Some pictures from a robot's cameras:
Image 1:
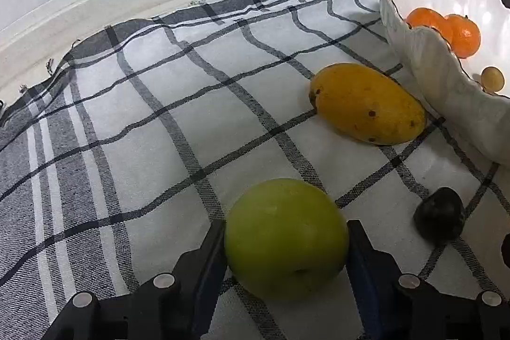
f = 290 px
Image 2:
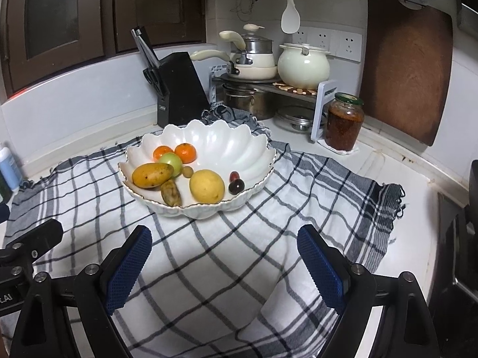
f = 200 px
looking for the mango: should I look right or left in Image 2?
Left
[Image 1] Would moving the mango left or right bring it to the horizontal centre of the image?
Left
